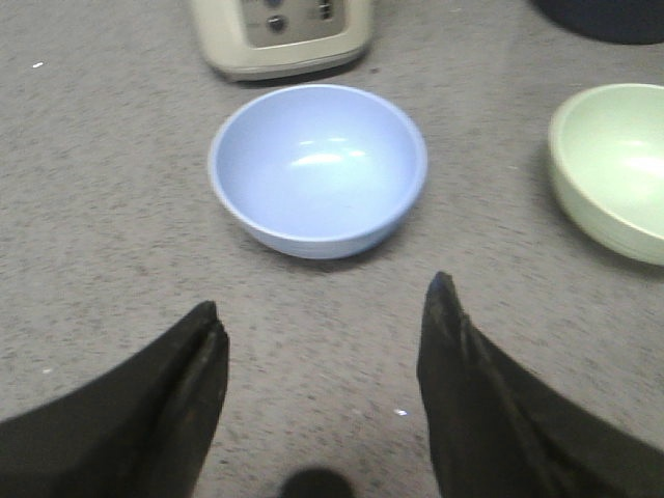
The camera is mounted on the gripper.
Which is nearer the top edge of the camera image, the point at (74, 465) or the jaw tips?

the jaw tips

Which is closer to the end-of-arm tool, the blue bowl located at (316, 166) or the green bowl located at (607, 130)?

the blue bowl

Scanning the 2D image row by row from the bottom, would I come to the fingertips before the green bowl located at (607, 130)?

yes

